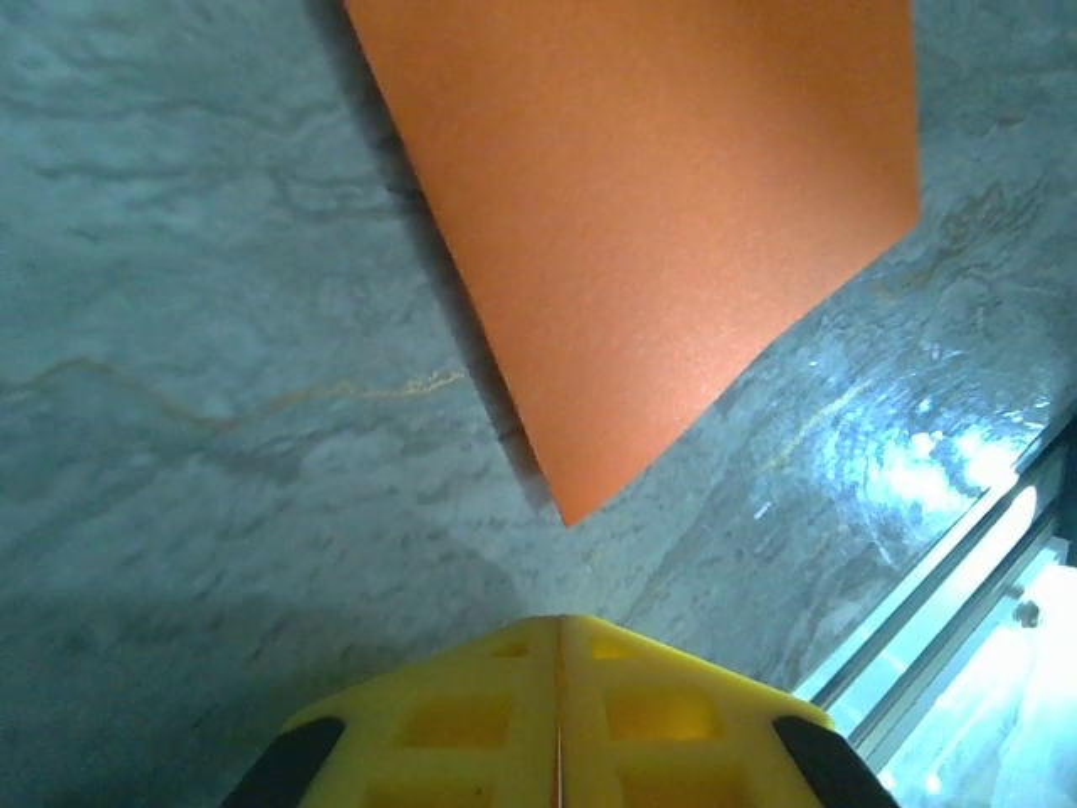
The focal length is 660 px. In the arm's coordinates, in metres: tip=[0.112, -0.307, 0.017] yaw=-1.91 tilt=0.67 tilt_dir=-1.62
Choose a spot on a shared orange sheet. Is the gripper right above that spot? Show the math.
Shared orange sheet: at (657, 177)
Where the gripper would land: (534, 635)
Gap right in the picture ≈ 0.018 m
Gap up in the picture ≈ 0.064 m
Picture right, in the arm's axes = (cos(yaw), sin(yaw)) = (cos(-1.91), sin(-1.91)) = (-0.333, -0.943)
Picture up, in the arm's axes = (-sin(yaw), cos(yaw)) = (0.943, -0.333)
Move = gap right × picture right + gap up × picture up = 0.018 × (-0.333, -0.943) + 0.064 × (0.943, -0.333) = (0.054, -0.038) m
Target = tip + move = (0.112, -0.307) + (0.054, -0.038) = (0.166, -0.345) m
Length of the move = √(0.054² + (-0.038)²) = 0.066 m
Lined up (within 0.02 m)? 0.066 ≥ 0.02, so no
